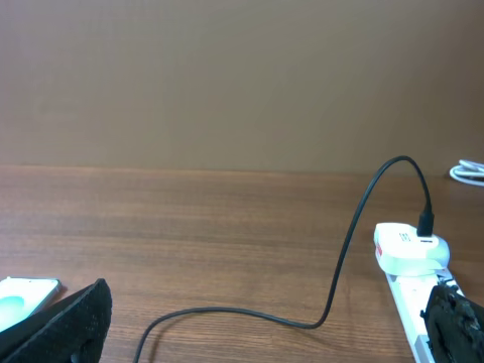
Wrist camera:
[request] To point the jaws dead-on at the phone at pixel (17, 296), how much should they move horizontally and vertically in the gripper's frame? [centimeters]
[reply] left by 25.8, then down by 17.5
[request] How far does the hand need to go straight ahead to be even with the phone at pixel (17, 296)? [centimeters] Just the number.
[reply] 17.8
